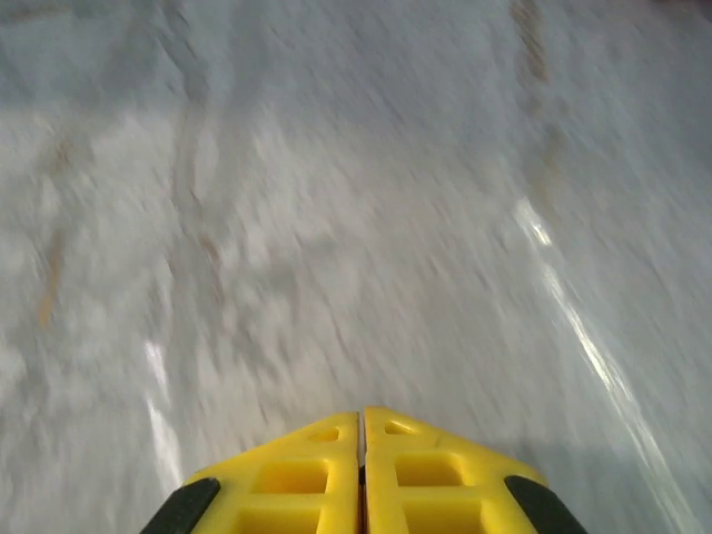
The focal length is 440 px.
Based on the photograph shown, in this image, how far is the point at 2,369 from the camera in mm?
104

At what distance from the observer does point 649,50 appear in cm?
14.8

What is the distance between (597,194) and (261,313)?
0.331 ft

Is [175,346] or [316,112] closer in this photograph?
[175,346]

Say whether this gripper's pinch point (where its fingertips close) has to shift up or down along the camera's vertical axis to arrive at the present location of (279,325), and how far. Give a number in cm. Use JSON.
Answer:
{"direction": "up", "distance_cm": 2.1}

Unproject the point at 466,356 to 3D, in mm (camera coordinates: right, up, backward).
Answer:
(27, -22, -107)

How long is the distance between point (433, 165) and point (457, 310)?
4.5 cm

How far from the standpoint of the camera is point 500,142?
13.2 cm

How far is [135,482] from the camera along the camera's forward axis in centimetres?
9.5

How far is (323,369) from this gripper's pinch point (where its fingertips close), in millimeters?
18

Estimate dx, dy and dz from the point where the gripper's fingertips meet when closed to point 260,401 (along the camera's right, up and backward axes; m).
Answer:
(-0.024, 0.004, -0.009)

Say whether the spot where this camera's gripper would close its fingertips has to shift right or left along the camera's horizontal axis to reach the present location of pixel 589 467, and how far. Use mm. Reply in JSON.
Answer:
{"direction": "right", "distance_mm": 51}

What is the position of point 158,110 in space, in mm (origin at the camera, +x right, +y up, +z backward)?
(-63, 50, -137)

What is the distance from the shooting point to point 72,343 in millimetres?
107

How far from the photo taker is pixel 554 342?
10.8 centimetres

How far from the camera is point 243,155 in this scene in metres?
0.130

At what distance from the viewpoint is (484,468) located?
0.066 meters

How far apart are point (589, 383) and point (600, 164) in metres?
0.066

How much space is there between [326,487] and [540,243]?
0.087 metres

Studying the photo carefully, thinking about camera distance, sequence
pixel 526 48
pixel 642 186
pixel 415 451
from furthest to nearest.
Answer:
pixel 526 48 > pixel 642 186 > pixel 415 451

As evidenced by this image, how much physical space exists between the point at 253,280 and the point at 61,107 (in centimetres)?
8.9

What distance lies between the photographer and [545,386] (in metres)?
0.104

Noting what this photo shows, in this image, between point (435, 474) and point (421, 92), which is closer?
point (435, 474)

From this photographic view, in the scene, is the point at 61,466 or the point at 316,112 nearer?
the point at 61,466

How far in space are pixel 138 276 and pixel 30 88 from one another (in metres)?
0.082

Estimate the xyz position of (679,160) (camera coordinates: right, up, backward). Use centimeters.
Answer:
(9.7, 3.2, -13.0)

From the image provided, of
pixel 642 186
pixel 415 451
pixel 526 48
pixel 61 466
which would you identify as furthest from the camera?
pixel 526 48
